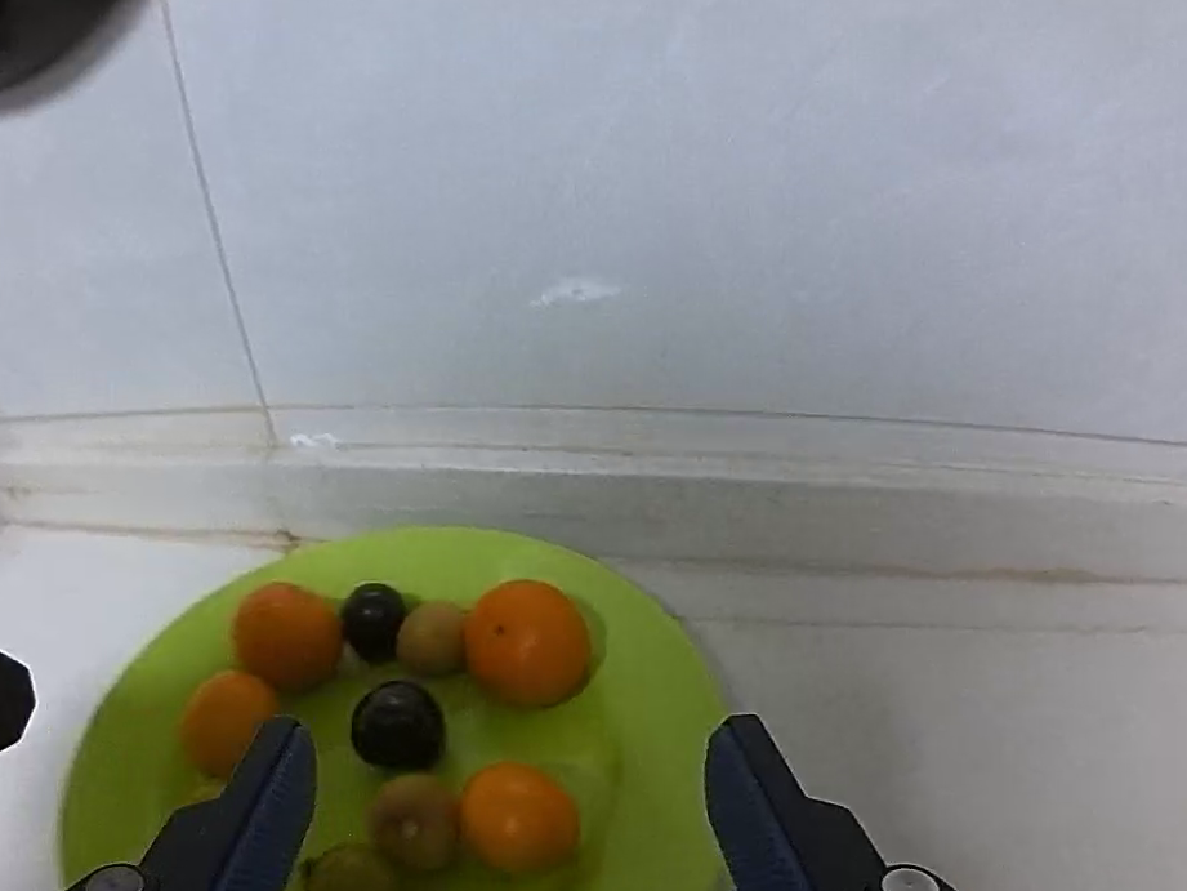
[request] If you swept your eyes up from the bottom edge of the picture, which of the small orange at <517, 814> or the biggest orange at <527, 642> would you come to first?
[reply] The small orange.
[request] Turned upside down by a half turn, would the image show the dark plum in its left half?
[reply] No.
